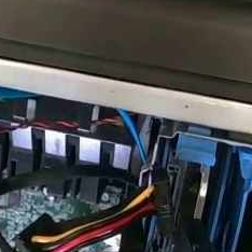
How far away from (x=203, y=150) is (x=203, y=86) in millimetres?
30

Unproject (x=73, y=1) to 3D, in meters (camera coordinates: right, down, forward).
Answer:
(-0.019, -0.046, 0.154)

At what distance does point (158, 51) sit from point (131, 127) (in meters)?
0.07

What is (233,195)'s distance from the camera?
226 millimetres

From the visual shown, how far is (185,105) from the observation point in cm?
15.8

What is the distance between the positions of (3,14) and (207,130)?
94 millimetres

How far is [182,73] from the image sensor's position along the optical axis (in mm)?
155

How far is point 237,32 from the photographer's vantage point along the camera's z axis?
0.490ft

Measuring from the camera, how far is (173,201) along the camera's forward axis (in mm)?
187

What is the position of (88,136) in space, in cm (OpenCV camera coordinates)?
(-2.1, 0.6, 23.7)

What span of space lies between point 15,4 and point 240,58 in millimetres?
85

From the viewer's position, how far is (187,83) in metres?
0.15

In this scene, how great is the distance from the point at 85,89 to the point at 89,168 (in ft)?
0.30

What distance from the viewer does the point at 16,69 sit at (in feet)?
0.54

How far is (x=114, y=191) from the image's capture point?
26.5 cm

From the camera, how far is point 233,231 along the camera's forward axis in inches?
8.33

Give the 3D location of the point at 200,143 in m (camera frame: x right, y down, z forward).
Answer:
(0.031, 0.007, 0.175)
